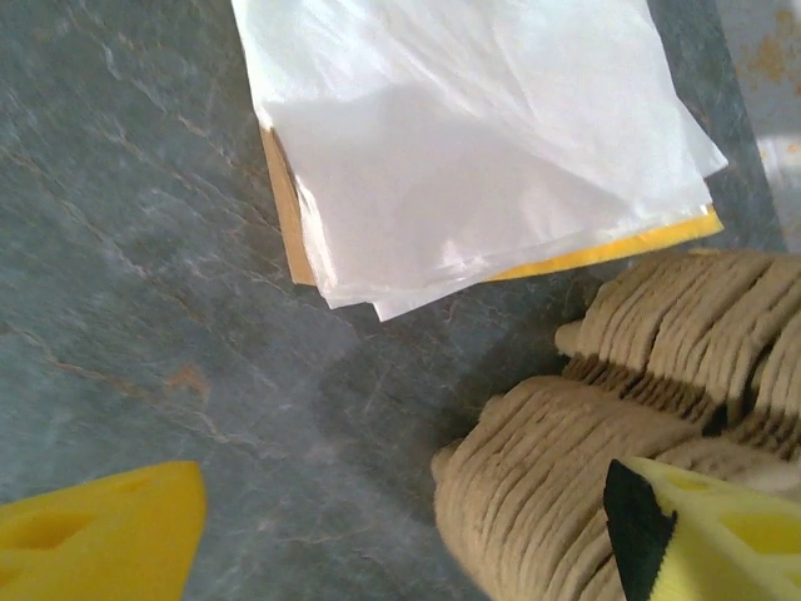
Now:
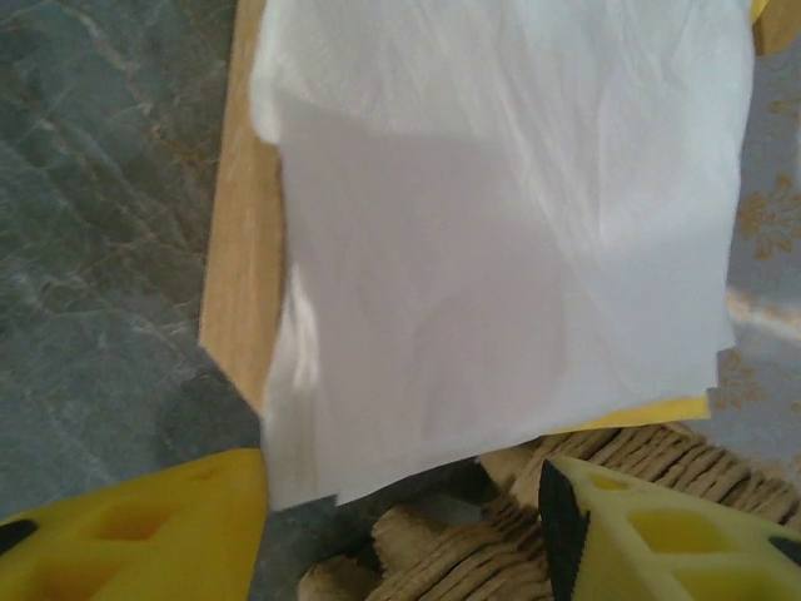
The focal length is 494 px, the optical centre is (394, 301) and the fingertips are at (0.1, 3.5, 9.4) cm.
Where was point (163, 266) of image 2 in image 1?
[257, 238]
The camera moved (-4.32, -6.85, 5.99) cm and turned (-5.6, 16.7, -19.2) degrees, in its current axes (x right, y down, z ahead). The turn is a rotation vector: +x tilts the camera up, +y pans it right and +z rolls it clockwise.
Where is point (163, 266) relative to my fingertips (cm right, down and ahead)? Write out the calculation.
In image 1: (257, 238)
Lens distortion: small
Without the rotation = (257, 238) rotated by (5.6, -16.7, 19.2) degrees = (124, 102)
Disparity in y = 102 − 266 = -164 px
Pixels from centre = 102 − 301 = -199 px
Depth = (focal length × move down − pixels from centre × move ahead) / disparity = (494 × (-6.85) − (-199) × 5.99) / (-164) = (-3383.9 − (-1192.01)) / (-164) = -2191.89 / (-164) = 13.4 cm
Right of the camera = (x − centre x) × depth / focal length = (163 − 394) × 13.4 / 494 = -6.3 cm
Down from the camera = (y − centre y) × depth / focal length = (266 − 301) × 13.4 / 494 = -0.9 cm
Offset = (right, down, depth) − fingertips = (-6.3, -0.9, 13.4) − (0.1, 3.5, 9.4) = (-6.4, -4.4, 4.0) cm
Between the fingers? no
